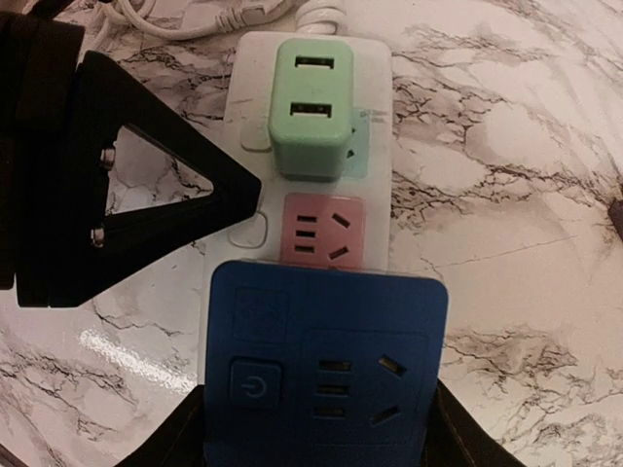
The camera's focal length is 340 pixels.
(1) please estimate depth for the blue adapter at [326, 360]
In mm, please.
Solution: 75 mm
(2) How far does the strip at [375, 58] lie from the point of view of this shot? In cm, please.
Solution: 14.7 cm
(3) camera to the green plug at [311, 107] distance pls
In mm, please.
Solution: 98 mm
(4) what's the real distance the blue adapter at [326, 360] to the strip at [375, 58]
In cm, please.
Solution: 13.8 cm
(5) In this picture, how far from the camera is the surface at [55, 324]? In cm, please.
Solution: 16.2 cm
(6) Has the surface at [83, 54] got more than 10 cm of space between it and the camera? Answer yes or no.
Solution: Yes
